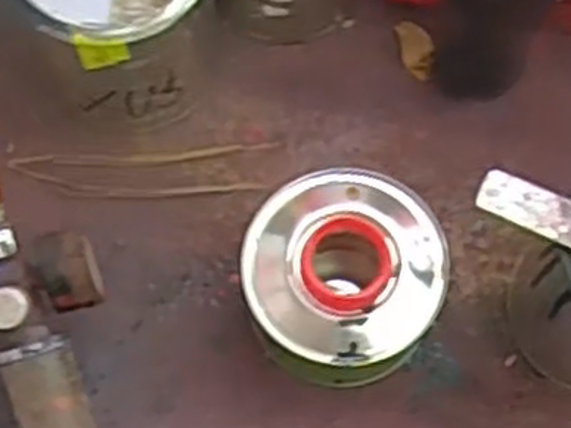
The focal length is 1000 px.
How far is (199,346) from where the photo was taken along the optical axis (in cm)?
54.9

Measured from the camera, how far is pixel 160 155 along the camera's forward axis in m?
0.58

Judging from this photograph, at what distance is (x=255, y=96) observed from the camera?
59.4 cm

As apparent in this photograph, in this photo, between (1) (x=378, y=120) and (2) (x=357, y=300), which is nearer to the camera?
(2) (x=357, y=300)

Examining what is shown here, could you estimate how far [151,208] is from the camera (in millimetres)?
575

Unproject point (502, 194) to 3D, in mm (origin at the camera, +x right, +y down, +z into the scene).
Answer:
(98, -9, 451)

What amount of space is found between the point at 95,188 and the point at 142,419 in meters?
0.14

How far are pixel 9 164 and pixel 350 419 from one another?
23.9 centimetres

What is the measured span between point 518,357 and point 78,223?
256mm

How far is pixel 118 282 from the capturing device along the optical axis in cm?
55.9

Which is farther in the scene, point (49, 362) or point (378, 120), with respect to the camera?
point (378, 120)

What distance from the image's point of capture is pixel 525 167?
1.904 ft

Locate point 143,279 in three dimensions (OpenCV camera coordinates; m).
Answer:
(-0.078, 0.037, 0.560)

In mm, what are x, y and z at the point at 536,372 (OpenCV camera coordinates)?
(137, 87, 538)

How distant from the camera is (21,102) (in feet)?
1.98

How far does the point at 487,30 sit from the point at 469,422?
214mm

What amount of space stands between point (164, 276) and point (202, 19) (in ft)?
0.51

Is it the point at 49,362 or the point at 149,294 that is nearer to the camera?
the point at 49,362

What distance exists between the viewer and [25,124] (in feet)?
1.97

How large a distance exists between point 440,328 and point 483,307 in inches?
1.07

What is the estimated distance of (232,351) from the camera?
54.9 centimetres
